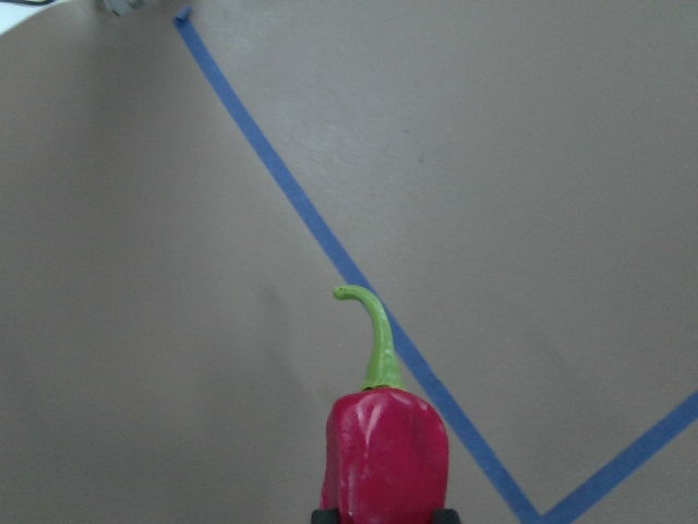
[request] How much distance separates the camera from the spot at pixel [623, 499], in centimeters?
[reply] About 23.7 centimeters.
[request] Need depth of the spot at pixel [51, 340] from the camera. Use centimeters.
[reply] It's roughly 27.0 centimeters from the lens.
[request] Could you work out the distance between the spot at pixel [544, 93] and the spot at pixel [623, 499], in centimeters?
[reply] The distance is about 22.9 centimeters.
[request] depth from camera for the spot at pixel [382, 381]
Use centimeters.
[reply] 14.8 centimeters.
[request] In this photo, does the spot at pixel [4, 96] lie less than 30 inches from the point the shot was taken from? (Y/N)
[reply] Y
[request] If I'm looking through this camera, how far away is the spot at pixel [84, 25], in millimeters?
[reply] 342 millimeters.
